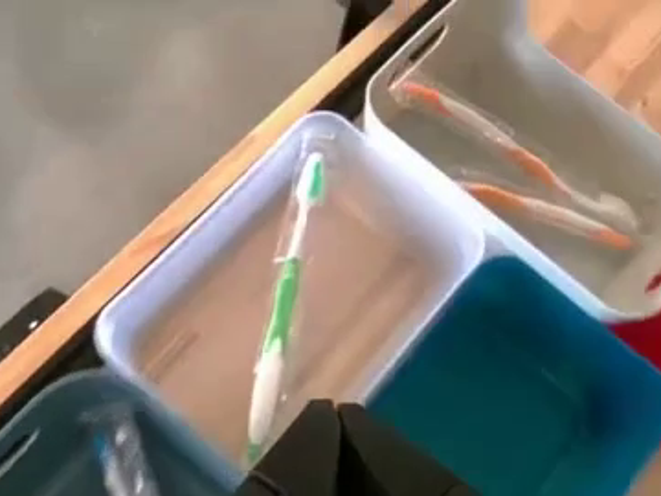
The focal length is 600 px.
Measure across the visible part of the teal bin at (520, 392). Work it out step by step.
Actual span: about 13.9 cm
Edge pixels: (431, 326), (636, 475)
Apparent span = sqrt((636 - 431)^2 + (475 - 326)^2) = 253 px
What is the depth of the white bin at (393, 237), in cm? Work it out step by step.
Actual span: about 14.2 cm
Edge pixels: (214, 205), (380, 377)
Apparent span = sqrt((380 - 214)^2 + (377 - 205)^2) = 239 px
Depth = focal length * actual span / apparent span = 600 * 14.2 / 239 = 35.6 cm
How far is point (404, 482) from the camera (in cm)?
7.4
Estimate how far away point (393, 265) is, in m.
0.381
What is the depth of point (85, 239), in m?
1.296
